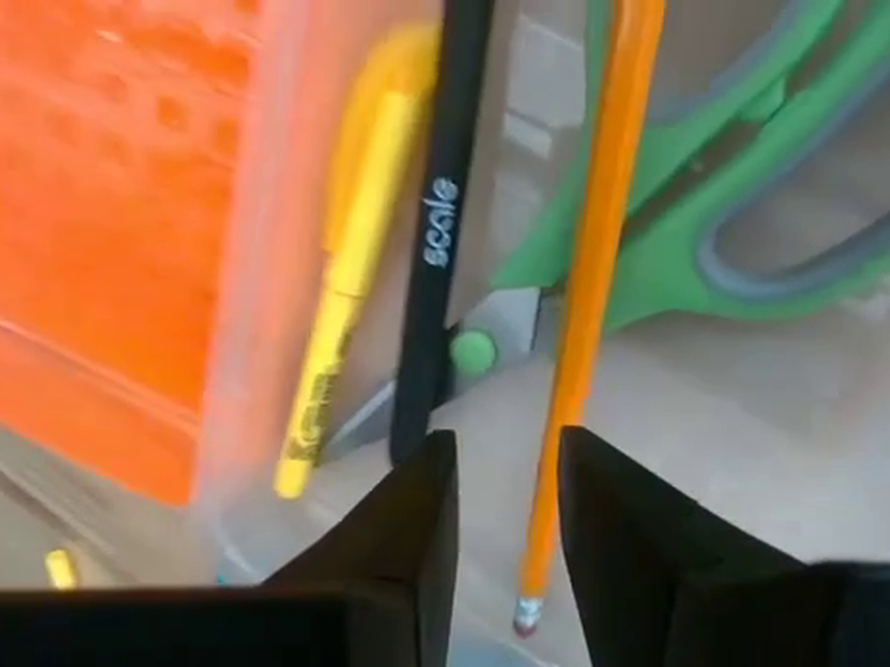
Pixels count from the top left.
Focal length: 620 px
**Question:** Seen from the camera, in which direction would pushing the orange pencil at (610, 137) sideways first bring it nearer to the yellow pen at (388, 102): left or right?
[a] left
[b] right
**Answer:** [a]

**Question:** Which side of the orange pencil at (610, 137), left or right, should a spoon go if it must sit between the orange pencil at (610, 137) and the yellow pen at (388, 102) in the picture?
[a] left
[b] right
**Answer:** [a]

